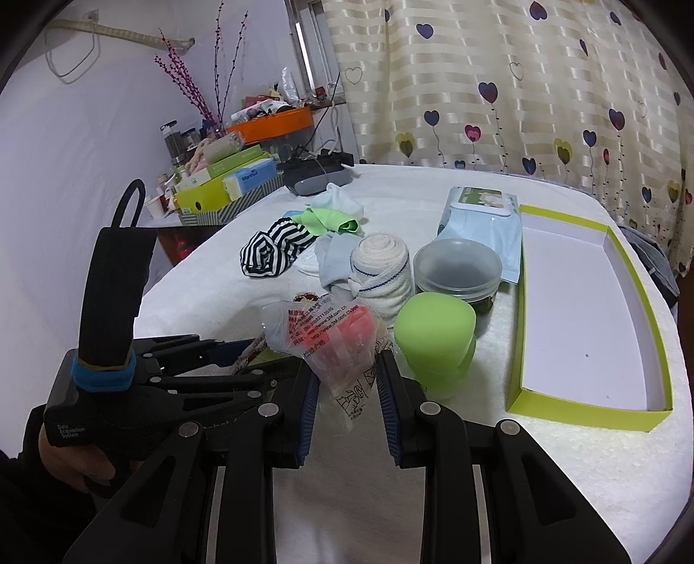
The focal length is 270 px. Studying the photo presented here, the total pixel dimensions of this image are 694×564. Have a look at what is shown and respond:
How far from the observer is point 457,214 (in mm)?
227

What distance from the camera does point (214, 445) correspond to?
0.063 metres

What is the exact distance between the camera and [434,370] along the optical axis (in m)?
0.139

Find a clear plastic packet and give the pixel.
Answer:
(334, 342)

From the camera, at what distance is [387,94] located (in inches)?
22.83

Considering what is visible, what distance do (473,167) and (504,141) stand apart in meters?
0.129

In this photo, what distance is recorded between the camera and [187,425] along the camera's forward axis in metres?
0.064

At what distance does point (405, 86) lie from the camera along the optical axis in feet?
1.792

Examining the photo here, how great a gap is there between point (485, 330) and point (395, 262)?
9.9cm

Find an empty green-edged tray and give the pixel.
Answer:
(585, 408)

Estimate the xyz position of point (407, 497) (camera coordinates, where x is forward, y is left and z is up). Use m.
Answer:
(0.120, -0.037, -0.122)

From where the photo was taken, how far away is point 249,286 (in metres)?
0.320

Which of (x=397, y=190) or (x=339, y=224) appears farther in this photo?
(x=397, y=190)

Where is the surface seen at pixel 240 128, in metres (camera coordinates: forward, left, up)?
(0.731, 0.353, 0.549)

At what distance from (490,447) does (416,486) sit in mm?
95

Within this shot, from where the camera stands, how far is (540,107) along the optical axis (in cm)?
42.6

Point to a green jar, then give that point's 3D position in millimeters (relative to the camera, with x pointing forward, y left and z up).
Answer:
(438, 339), at (139, -51, -26)

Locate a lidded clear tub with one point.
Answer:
(456, 269)

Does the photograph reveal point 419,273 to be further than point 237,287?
No

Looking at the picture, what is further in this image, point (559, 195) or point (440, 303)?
point (559, 195)

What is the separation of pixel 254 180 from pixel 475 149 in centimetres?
60.3
